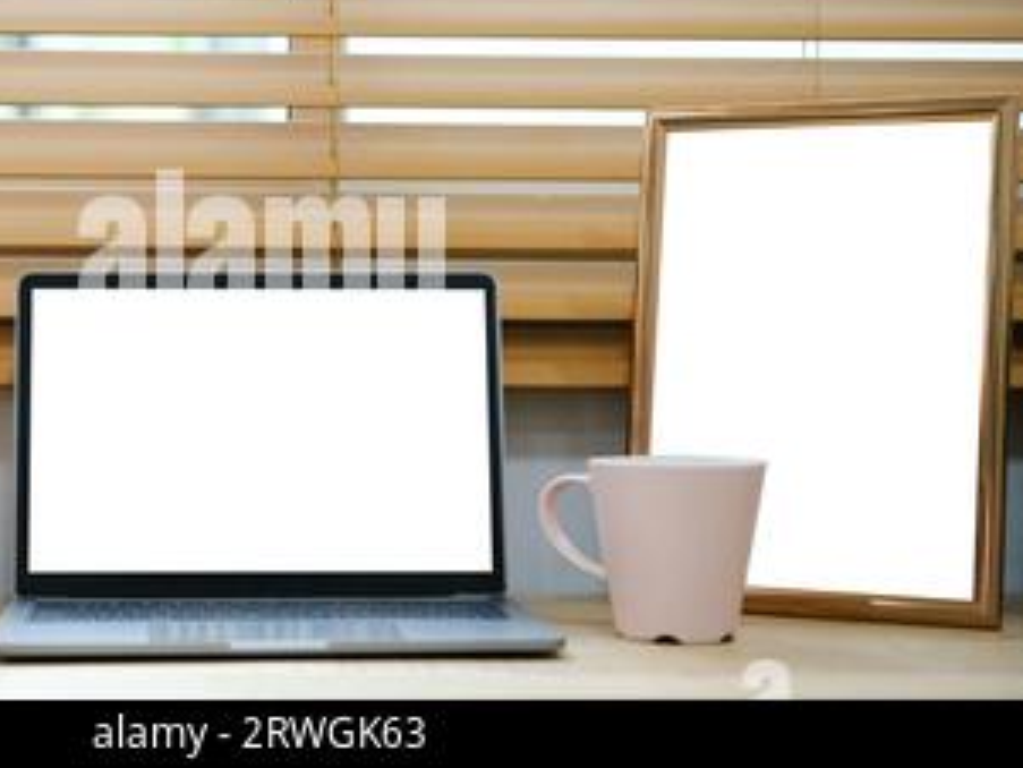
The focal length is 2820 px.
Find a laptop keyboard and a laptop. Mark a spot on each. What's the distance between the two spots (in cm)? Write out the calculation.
Laptop keyboard: pixel (266, 616), depth ≈ 165.4 cm
Laptop: pixel (256, 470), depth ≈ 174.3 cm
Difference across the image ≈ 8.1 cm
Depth difference = 174.3 - 165.4 = 8.9 cm
Straight-line distance = √(difference across the image² + depth difference²) = √(8.1² + 8.9²) = 12.0 cm
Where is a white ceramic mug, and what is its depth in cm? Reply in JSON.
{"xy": [667, 542], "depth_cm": 161.5}
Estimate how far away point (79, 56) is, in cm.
187.6
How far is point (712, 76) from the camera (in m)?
1.89
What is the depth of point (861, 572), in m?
1.72
